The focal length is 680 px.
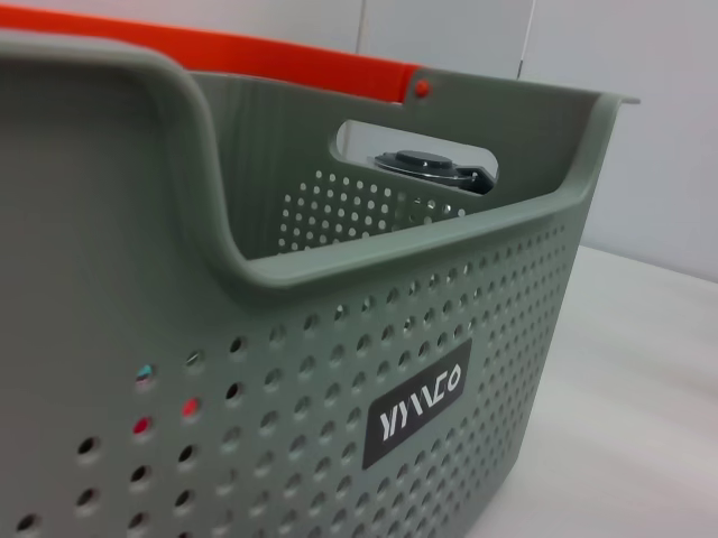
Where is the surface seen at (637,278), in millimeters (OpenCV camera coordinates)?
(314, 5, 758)

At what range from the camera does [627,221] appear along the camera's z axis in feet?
2.798

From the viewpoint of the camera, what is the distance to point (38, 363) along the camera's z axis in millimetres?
99

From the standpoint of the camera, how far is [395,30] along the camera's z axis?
0.947m

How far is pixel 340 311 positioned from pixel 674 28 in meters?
0.789

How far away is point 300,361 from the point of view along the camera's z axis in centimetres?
14.7

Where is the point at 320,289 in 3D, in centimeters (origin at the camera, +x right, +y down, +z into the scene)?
(-0.7, 0.3, 14.3)

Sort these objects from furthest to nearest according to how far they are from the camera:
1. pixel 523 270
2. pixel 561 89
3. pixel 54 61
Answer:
pixel 561 89, pixel 523 270, pixel 54 61

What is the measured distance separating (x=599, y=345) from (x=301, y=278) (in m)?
0.476

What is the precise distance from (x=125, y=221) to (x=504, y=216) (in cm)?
12.2

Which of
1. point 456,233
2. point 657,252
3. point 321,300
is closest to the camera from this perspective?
point 321,300

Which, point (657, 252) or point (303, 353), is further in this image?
point (657, 252)

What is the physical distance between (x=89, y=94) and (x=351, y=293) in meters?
0.078

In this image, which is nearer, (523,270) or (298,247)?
(523,270)

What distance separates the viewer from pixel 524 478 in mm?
357

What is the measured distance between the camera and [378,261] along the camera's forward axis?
0.468ft

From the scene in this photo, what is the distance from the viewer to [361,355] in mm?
166

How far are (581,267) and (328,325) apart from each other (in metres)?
0.668

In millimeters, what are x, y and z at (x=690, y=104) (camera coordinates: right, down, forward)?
(388, -194, 792)

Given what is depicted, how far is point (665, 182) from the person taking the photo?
821mm

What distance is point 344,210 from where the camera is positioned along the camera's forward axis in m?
0.427

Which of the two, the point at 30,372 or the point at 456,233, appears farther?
the point at 456,233
